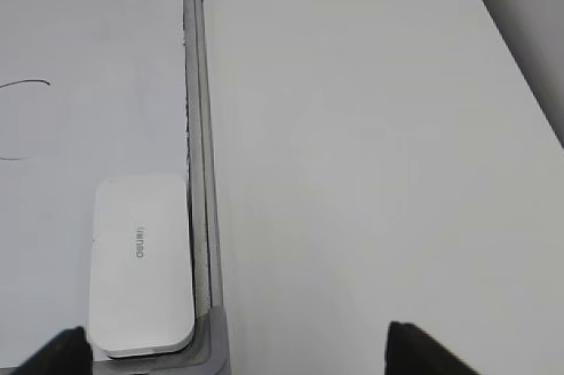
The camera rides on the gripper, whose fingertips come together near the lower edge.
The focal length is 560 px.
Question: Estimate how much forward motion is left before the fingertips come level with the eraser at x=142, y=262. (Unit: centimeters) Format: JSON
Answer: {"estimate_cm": 20.6}

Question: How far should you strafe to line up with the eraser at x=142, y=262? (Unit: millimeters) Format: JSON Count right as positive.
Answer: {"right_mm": -53}

